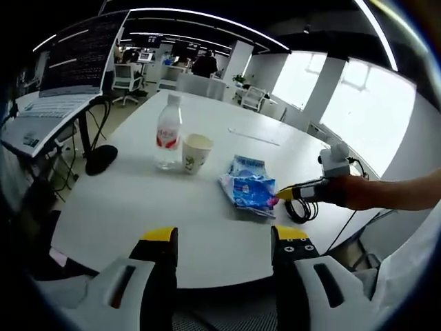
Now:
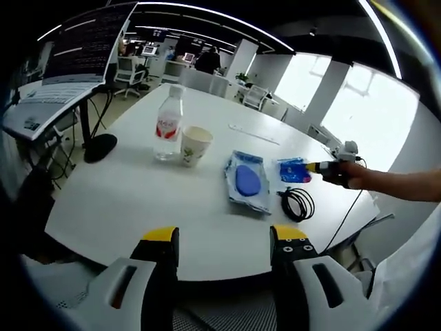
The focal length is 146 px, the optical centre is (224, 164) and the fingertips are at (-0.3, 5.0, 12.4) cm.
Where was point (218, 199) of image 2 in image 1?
[221, 205]
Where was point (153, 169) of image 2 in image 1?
[155, 178]
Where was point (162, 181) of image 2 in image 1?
[165, 190]
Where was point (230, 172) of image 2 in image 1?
[232, 178]
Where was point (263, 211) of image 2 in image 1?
[267, 215]
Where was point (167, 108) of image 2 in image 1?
[166, 117]
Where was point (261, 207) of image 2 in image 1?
[265, 212]
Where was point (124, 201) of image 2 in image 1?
[128, 212]
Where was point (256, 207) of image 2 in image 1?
[260, 211]
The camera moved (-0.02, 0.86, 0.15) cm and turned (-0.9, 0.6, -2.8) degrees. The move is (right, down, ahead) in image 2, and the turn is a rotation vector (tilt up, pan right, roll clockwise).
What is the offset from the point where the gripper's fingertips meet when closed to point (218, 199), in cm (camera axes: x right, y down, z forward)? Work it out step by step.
Same point in image 1: (221, 205)
Lens distortion: small
Without the rotation = (221, 205) rotated by (0.9, -0.6, 2.8) degrees = (218, 202)
Disparity in y = 202 − 199 = 3 px, too small to triangulate
Depth ≈ 30.7 cm
Right of the camera = (x − centre x) × depth ÷ focal length = (218 − 224) × 30.7 ÷ 146 = -1.3 cm
Down from the camera = (y − centre y) × depth ÷ focal length = (199 − 164) × 30.7 ÷ 146 = 7.4 cm
Offset = (right, down, depth) − fingertips = (-1.3, 7.4, 30.7) − (-0.3, 5.0, 12.4) = (-1.0, 2.4, 18.3) cm
Would the fingertips close on that exact spot? no
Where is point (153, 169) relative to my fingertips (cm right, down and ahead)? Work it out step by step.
Same point in image 1: (155, 178)
Lens distortion: small
Without the rotation = (155, 178) rotated by (0.9, -0.6, 2.8) degrees = (153, 172)
Disparity in y = 172 − 169 = 3 px, too small to triangulate
Depth ≈ 29.7 cm
Right of the camera ≈ -15.9 cm
Down from the camera ≈ 1.1 cm
Offset = (right, down, depth) − fingertips = (-15.9, 1.1, 29.7) − (-0.3, 5.0, 12.4) = (-15.6, -3.9, 17.3) cm
Would the fingertips close on that exact spot? no
